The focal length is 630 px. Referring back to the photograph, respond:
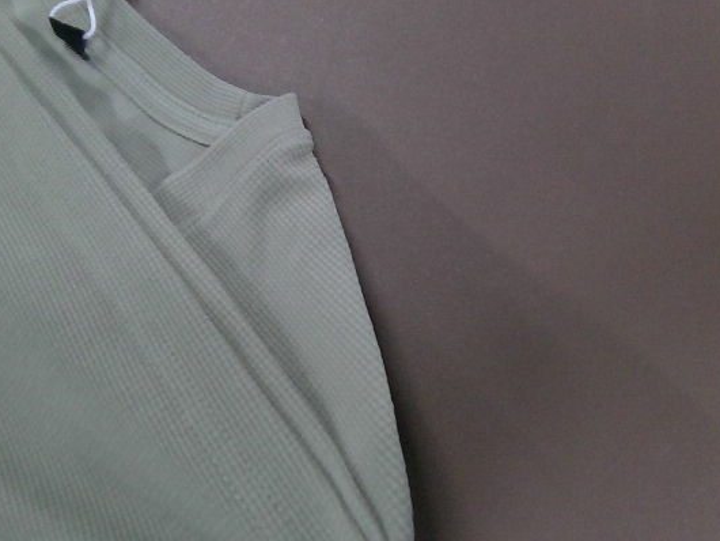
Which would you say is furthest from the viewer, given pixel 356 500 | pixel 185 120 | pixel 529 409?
pixel 185 120

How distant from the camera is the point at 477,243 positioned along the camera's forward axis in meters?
0.226

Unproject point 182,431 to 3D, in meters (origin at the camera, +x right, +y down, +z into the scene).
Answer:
(-0.059, 0.053, 0.205)

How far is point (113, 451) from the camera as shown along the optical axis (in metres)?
0.213

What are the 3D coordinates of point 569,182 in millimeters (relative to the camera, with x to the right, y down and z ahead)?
(75, -31, 228)

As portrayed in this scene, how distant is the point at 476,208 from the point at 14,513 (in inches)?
7.62

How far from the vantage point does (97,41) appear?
0.243 m

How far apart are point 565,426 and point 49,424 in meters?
0.181

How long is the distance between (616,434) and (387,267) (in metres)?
0.095

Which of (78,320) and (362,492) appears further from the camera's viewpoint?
(78,320)

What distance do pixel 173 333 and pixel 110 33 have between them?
0.401 feet

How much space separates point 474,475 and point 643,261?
9.4 cm

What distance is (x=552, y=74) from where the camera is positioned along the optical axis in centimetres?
23.4

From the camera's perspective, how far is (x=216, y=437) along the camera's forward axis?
0.665ft

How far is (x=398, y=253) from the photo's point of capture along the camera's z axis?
0.227 m

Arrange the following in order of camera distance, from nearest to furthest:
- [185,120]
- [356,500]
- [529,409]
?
[356,500], [529,409], [185,120]

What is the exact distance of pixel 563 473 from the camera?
8.39 inches

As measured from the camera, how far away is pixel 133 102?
24.0 cm

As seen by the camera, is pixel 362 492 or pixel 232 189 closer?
pixel 362 492

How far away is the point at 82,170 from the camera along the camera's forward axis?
0.766ft

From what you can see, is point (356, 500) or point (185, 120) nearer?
point (356, 500)

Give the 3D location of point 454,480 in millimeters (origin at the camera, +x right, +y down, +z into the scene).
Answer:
(32, 72, 215)

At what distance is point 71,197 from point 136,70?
56 mm
